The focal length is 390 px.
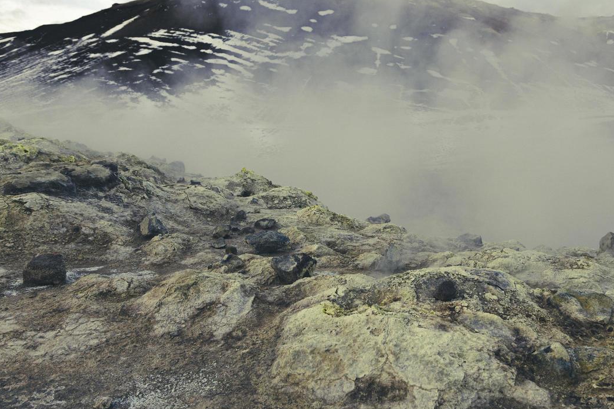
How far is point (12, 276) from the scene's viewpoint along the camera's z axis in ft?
31.9

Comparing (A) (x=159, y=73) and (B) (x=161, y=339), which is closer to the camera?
(B) (x=161, y=339)

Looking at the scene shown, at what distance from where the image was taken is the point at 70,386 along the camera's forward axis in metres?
6.32

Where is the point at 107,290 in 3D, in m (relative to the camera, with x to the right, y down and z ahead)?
(-4.19, 1.83, 8.95)

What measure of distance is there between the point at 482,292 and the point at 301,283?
3964 millimetres

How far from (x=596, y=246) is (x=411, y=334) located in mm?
65204

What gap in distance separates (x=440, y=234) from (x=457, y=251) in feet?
98.5

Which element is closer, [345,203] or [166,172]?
[166,172]

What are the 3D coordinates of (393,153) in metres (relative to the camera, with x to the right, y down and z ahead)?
(13.77, -8.02, 60.47)

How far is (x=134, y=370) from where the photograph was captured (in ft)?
21.9

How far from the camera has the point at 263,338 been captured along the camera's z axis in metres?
7.24

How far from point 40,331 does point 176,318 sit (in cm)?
222

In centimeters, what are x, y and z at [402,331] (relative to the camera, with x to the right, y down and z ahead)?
(151, 200, 610)

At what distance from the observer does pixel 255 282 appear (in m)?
9.47

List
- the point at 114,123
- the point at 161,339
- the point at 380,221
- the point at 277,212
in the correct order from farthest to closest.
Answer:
the point at 114,123 → the point at 380,221 → the point at 277,212 → the point at 161,339

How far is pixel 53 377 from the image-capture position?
6.52 meters

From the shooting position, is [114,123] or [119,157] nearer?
[119,157]

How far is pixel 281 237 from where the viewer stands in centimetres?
1203

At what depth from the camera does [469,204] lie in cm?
5543

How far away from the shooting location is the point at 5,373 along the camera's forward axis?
21.4 ft

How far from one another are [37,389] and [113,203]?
27.5 feet

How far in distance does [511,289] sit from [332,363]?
3978 mm

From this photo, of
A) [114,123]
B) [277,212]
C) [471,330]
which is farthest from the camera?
[114,123]
